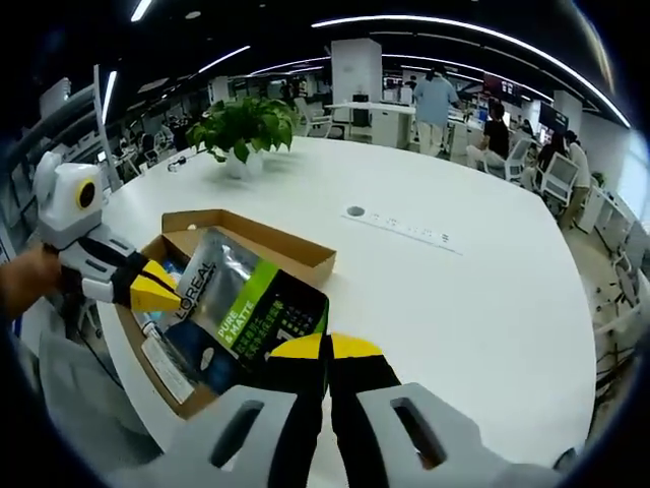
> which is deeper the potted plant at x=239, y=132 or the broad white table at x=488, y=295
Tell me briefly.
The potted plant, by depth.
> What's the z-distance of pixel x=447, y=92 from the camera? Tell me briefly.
1.694m or so.
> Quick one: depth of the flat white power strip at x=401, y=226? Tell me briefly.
Somewhere near 0.444m.
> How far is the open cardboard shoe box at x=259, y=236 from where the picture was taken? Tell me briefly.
Close to 0.394m.
